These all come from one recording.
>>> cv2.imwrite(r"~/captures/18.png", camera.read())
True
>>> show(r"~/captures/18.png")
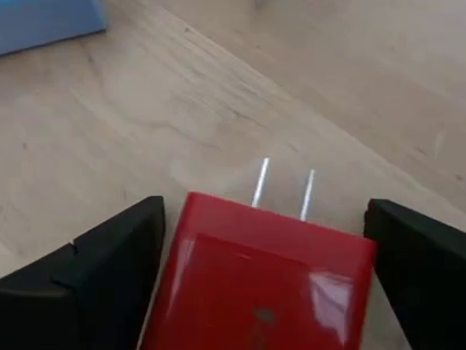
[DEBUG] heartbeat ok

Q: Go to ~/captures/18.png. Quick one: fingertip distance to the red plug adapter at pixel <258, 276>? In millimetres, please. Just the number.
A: 31
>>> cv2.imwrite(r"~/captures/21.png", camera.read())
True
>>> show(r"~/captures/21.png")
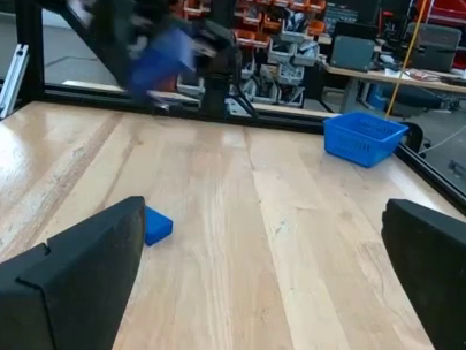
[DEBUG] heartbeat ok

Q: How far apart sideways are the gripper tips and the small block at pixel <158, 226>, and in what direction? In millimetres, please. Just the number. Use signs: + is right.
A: -81
